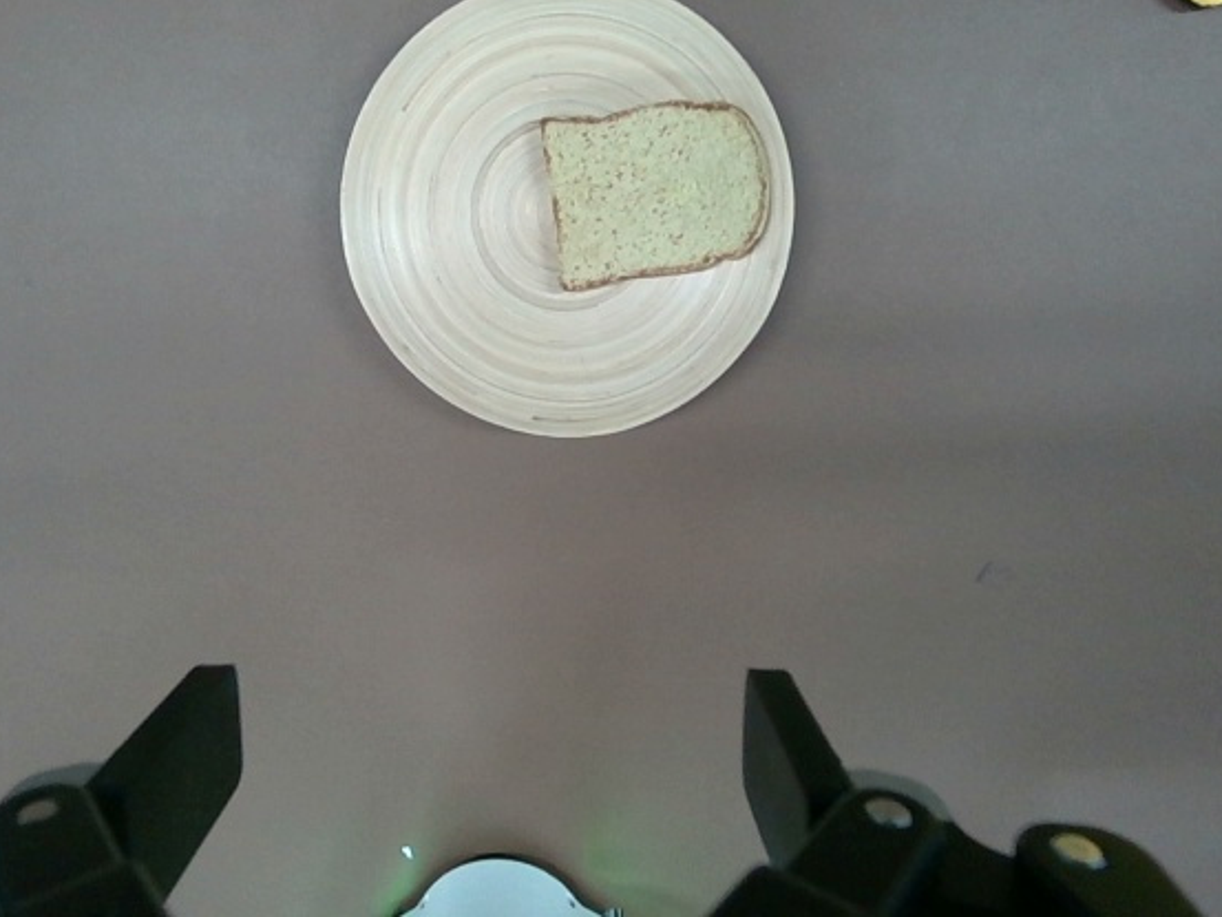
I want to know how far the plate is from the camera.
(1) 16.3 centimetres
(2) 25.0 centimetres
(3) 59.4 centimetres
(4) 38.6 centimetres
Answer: 3
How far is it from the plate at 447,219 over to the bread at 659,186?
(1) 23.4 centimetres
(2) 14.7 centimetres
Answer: 2
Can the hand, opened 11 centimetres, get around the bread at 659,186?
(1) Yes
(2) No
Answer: 2
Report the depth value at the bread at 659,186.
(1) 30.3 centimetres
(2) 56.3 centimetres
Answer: 2
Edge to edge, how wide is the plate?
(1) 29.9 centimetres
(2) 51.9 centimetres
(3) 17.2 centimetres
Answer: 1
